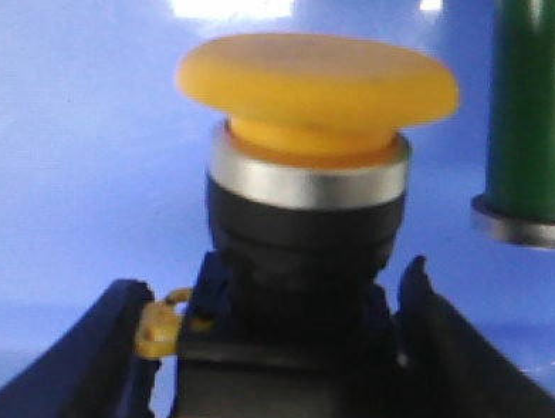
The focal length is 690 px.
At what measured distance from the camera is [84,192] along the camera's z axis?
0.215 m

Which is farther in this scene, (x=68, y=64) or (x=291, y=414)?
(x=68, y=64)

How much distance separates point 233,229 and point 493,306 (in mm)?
130

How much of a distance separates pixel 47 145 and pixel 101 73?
0.096 feet

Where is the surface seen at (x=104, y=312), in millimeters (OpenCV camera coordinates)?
(-26, 16, 107)

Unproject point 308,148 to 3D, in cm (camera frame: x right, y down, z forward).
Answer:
(0.4, -0.9, 9.8)

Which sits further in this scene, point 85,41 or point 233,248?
point 85,41

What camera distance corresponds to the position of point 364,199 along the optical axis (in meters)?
0.097

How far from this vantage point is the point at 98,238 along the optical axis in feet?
0.720

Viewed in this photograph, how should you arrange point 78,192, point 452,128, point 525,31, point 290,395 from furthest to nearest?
point 78,192
point 452,128
point 525,31
point 290,395

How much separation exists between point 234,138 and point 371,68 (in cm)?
2.3

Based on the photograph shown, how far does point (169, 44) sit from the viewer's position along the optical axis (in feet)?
0.640

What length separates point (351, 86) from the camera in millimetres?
96

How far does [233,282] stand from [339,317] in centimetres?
1.7

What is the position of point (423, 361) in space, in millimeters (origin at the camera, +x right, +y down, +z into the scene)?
(21, 22, 103)

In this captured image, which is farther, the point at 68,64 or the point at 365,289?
the point at 68,64

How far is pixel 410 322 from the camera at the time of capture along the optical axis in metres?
0.113

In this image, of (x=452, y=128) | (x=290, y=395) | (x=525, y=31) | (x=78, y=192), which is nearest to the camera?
(x=290, y=395)

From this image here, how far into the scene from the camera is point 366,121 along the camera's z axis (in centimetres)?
9.6

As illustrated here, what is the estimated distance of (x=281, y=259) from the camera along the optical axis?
0.325ft

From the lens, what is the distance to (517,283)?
204 millimetres

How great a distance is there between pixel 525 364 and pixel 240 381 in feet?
0.453
